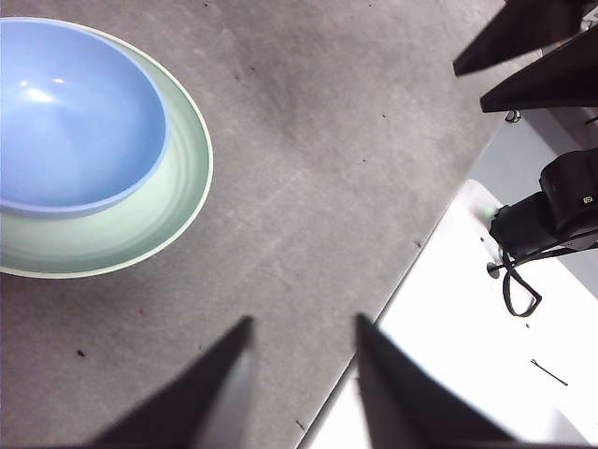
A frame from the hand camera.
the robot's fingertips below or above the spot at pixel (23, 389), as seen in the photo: above
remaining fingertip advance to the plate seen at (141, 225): 17.6 centimetres
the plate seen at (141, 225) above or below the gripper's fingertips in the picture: above
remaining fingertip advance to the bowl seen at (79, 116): 21.4 centimetres
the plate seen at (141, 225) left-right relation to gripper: left
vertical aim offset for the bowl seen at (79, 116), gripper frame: up by 3.6 centimetres
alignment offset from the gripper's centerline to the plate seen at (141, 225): left by 11.7 centimetres, down by 3.5 centimetres
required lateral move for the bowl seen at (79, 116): left
